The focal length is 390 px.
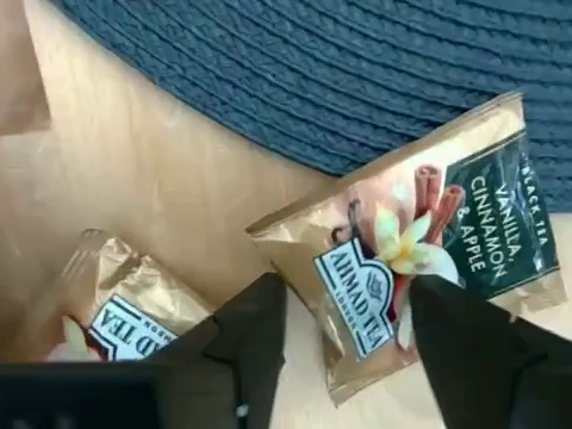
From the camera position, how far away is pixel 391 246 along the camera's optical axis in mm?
91

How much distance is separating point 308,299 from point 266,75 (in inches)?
2.12

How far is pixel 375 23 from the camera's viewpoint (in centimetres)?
9.1

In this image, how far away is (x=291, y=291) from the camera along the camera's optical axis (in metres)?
0.10

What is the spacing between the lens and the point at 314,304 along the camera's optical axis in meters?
0.09

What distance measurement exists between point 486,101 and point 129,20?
87 mm

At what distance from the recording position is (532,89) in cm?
9.8

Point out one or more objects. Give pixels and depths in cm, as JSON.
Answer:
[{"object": "gold tea sachet", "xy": [416, 243], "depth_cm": 9.1}]

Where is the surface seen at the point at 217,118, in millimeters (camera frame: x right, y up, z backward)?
(-16, 23, -92)

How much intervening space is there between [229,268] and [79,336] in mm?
41

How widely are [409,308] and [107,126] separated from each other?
0.09 metres

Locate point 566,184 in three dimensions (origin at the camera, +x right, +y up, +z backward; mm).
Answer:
(81, 9, -105)

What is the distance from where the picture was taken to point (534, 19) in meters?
0.09

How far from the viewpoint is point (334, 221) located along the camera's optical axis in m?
0.09

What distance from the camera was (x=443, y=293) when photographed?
0.09 m
